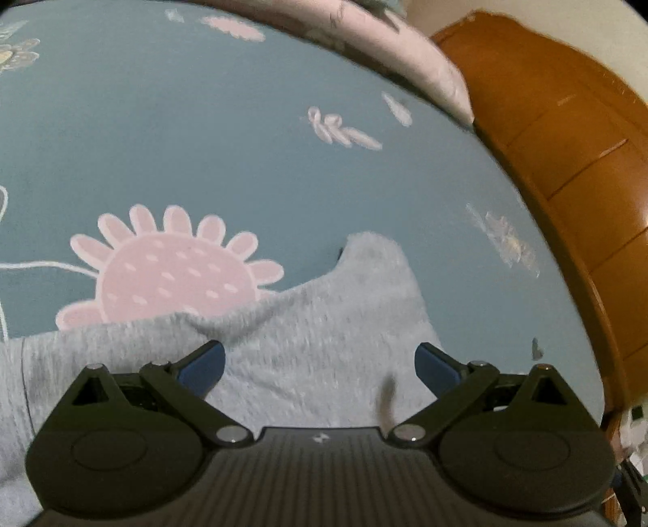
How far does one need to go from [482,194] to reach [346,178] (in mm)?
399

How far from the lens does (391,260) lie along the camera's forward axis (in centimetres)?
23.3

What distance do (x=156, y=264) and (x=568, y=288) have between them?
2.884 feet

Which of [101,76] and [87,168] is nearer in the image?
[87,168]

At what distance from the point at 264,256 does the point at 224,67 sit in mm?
313

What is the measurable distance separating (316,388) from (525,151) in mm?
1016

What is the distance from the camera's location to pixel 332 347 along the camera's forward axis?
6.77 inches

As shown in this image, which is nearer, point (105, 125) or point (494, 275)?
point (105, 125)

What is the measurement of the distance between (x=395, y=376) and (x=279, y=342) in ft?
0.273

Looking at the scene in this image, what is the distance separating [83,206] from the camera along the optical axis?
0.147 meters

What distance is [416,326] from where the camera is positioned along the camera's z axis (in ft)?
0.712

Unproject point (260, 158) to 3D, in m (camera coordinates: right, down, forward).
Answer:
(-0.055, -0.103, 0.257)

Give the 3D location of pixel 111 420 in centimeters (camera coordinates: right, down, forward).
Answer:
(-5.1, 3.6, 5.4)

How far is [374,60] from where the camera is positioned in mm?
691

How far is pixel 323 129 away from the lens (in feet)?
1.129

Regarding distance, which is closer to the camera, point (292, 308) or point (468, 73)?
point (292, 308)

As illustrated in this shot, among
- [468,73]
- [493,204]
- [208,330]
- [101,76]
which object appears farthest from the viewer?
[468,73]

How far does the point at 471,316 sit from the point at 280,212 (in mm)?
219

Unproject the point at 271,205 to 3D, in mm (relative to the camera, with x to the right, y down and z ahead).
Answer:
(-38, -53, 233)

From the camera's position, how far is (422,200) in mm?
370

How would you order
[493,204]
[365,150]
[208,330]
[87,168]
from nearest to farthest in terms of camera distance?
1. [208,330]
2. [87,168]
3. [365,150]
4. [493,204]

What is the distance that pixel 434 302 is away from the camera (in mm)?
268

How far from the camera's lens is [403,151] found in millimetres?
433
